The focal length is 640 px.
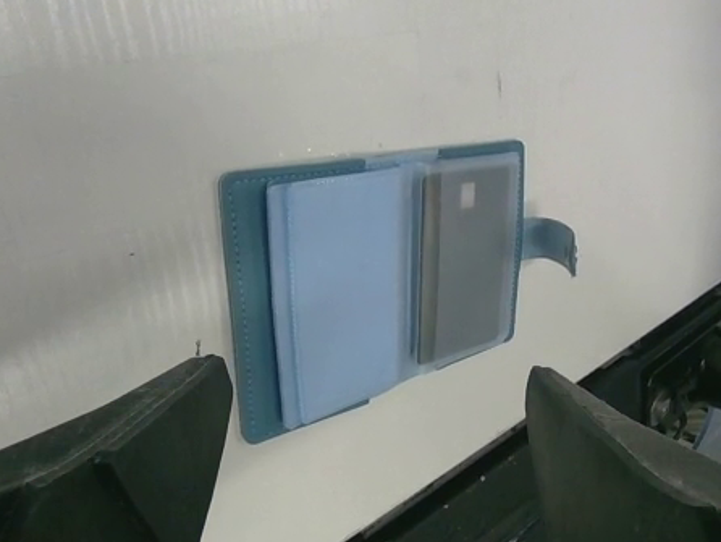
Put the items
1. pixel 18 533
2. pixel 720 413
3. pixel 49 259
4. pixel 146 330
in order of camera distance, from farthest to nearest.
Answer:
pixel 720 413 → pixel 146 330 → pixel 49 259 → pixel 18 533

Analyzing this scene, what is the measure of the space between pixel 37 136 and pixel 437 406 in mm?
210

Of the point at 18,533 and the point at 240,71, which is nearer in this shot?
the point at 18,533

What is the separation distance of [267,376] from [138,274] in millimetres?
63

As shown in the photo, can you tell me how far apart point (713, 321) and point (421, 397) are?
1.109ft

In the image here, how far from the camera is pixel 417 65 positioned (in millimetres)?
255

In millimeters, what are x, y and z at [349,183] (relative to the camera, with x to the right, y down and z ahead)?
(-4, -32, 237)

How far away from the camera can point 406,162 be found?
0.841 feet

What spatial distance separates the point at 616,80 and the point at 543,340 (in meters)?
0.150

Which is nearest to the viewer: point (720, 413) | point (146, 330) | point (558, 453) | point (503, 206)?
point (558, 453)

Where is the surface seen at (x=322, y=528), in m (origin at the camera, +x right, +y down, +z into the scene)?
(-0.017, 0.115, 0.278)

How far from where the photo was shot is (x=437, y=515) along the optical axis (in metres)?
0.332

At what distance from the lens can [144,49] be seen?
189 mm

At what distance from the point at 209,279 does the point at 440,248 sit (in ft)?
0.336

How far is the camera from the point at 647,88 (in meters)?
0.368

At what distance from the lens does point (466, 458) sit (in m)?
0.337

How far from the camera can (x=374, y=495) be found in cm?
29.6

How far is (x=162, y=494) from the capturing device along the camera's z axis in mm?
110

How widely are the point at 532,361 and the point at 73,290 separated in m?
0.251

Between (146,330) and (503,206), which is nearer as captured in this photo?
(146,330)

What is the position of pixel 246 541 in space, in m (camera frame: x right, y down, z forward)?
(-0.046, 0.109, 0.253)

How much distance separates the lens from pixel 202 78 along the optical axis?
202 millimetres

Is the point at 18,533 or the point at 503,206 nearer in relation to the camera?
the point at 18,533
